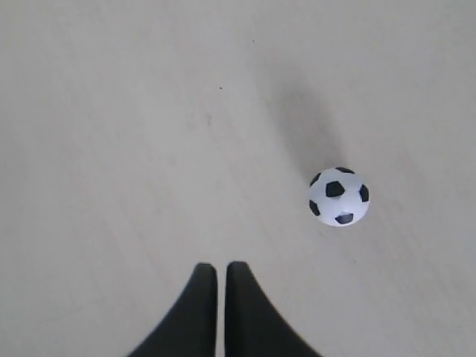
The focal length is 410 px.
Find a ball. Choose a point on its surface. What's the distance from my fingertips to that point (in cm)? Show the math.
Where the fingertips would meet: at (221, 290), depth ≈ 12.0 cm
Ball: at (338, 193), depth ≈ 22.5 cm
Ahead = object depth - fingertip depth = 22.5 - 12.0 = 10.5 cm
Right of the fingertips ≈ 6.4 cm
Down from the fingertips ≈ -2.6 cm
Distance = √(ahead² + right² + down²) = √(10.5² + 6.4² + (-2.6)²) = 12.6 cm
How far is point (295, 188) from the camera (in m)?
0.269
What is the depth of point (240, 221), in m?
0.276
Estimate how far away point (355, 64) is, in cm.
26.7
